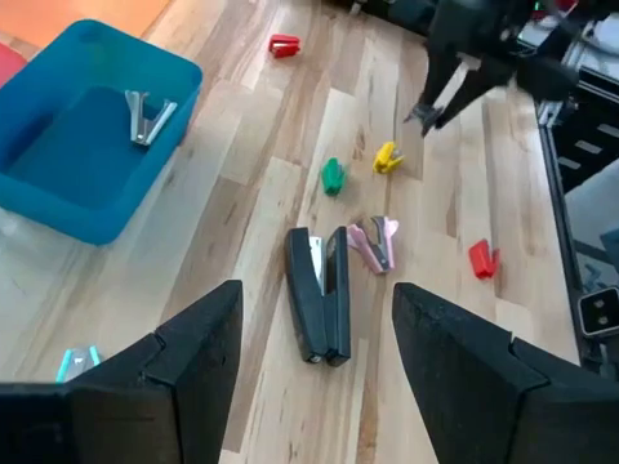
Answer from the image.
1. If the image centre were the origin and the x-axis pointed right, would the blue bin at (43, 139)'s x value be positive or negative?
negative
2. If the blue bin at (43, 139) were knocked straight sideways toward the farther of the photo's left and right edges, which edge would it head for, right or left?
right
